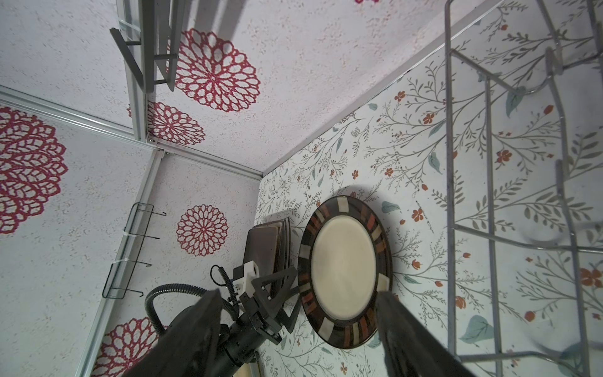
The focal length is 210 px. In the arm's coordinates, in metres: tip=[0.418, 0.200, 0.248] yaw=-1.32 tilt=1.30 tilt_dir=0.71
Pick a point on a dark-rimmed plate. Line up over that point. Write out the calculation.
Dark-rimmed plate: at (344, 334)
Where the gripper would land: (502, 315)
Error right in the image ≈ -0.197 m
Error up in the image ≈ -0.015 m
Image right, in the arm's axes = (cos(yaw), sin(yaw)) = (cos(-1.32), sin(-1.32)) = (0.248, -0.969)
Image up, in the arm's axes = (-sin(yaw), cos(yaw)) = (0.969, 0.248)
Move = error right * image right + error up * image up = -0.197 * (0.248, -0.969) + (-0.015) * (0.969, 0.248) = (-0.063, 0.187) m
Target = tip + move = (0.418, 0.200) + (-0.063, 0.187) = (0.355, 0.387) m
Distance to move = sqrt((-0.063)^2 + 0.187^2) = 0.197 m
Lined up to begin with (within 0.02 m)? 0.197 >= 0.02, so no
